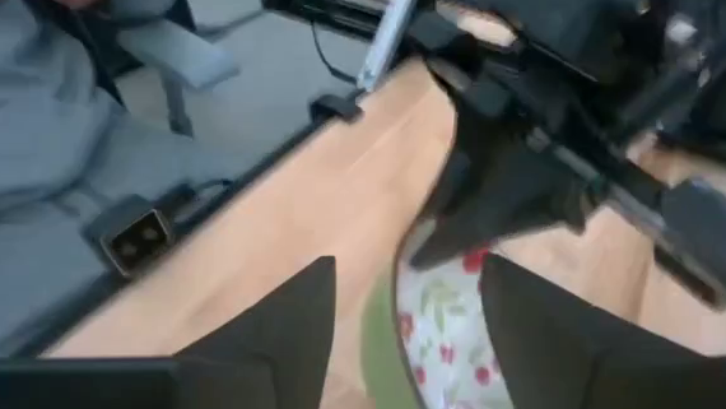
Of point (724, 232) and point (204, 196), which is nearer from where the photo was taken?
point (724, 232)

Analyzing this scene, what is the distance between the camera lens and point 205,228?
348 millimetres

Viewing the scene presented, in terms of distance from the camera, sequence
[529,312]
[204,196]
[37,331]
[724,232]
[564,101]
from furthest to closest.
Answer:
[204,196] > [37,331] > [564,101] > [724,232] > [529,312]

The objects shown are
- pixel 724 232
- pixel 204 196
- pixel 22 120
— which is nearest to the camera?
pixel 724 232

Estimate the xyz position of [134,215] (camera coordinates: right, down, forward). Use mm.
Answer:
(-159, 8, 291)

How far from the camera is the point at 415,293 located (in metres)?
0.211

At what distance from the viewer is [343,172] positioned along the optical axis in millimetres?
398

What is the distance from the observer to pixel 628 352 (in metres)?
0.060

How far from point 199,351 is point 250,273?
27.0cm

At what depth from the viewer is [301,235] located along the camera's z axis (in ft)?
1.135

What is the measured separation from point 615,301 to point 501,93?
0.221 m

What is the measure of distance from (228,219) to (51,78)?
0.443 meters

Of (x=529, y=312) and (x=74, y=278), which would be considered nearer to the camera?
(x=529, y=312)

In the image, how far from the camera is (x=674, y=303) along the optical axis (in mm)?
306

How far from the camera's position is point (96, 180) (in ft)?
1.933

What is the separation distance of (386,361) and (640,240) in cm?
24.4

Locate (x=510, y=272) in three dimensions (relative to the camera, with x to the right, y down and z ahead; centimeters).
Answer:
(3.3, 1.5, 9.2)

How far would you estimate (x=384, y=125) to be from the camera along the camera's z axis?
45.1 cm

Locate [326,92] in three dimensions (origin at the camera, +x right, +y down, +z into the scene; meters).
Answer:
(-0.042, -0.129, 0.480)

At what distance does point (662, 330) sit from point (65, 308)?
0.426 metres

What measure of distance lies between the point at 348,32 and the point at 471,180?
486mm

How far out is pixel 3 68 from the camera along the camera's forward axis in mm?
531

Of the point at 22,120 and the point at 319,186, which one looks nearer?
the point at 319,186
